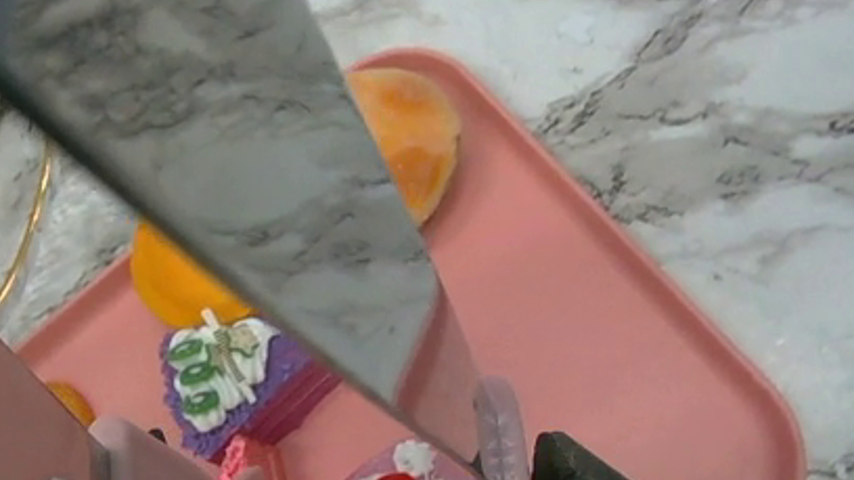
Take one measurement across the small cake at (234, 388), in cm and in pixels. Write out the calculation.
Real span: about 5.1 cm
Edge pixels: (173, 333), (285, 434)
Apparent span = sqrt((285 - 173)^2 + (434 - 333)^2) = 151 px
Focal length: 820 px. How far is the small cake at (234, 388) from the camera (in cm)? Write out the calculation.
Distance from the camera = focal length * real span / apparent span = 820 * 5.1 / 151 = 27.7 cm
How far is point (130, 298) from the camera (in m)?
0.327
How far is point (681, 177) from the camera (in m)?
0.282
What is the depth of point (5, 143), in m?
0.372
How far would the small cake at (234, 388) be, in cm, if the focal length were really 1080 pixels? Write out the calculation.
Distance from the camera = focal length * real span / apparent span = 1080 * 5.1 / 151 = 36.5 cm
